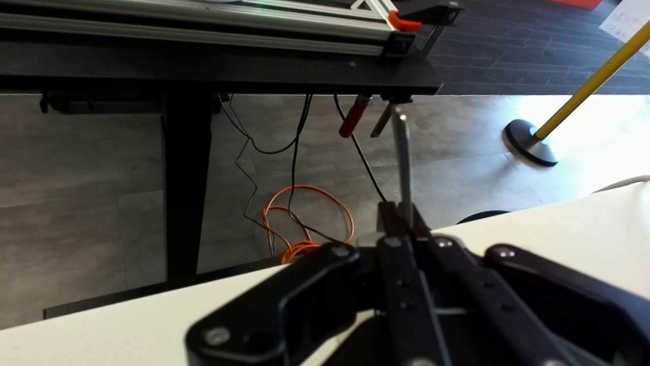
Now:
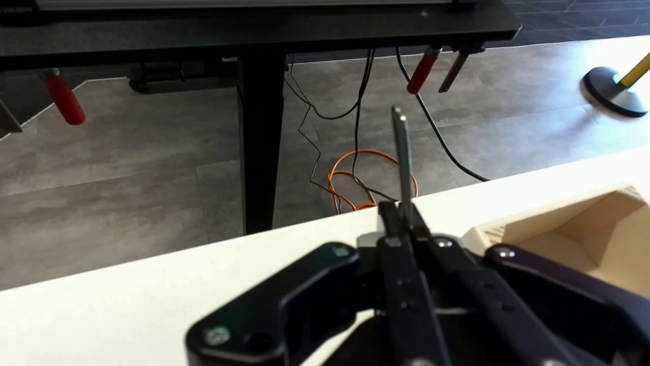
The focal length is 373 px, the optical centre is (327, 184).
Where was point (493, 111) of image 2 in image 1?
[426, 154]
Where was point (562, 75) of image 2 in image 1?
[486, 124]
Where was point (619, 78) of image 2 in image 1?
[534, 131]
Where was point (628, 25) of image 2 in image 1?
[540, 85]
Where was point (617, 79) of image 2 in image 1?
[532, 131]
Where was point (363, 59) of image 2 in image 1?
[304, 96]
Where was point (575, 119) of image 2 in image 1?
[497, 165]
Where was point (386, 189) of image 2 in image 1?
[322, 226]
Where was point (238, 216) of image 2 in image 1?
[162, 252]
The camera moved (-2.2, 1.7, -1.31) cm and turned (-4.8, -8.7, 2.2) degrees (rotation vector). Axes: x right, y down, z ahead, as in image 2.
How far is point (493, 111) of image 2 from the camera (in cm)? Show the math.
Same point in image 1: (426, 154)
Lens distortion: small
Corrected for the turn = (426, 154) rotated by (4.8, 8.7, -2.2) degrees = (489, 114)
Shift in x = 489 - 493 = -4 px, too small to triangulate
Estimated depth ≈ 165.5 cm
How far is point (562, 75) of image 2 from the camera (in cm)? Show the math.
Same point in image 1: (486, 124)
Lens distortion: small
Corrected for the turn = (486, 124) rotated by (4.8, 8.7, -2.2) degrees = (559, 77)
Shift in x = 559 - 562 = -3 px, too small to triangulate
Estimated depth ≈ 190.4 cm
